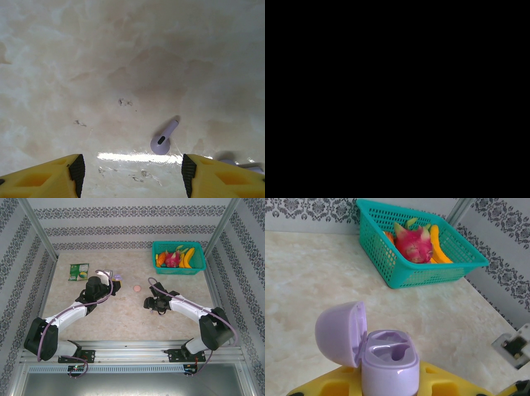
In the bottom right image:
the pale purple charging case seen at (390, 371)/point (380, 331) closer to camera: pale purple charging case seen at (390, 371)
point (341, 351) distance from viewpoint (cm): 6.4
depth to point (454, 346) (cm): 43.6
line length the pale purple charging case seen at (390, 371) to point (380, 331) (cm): 3.1
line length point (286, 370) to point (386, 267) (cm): 29.1
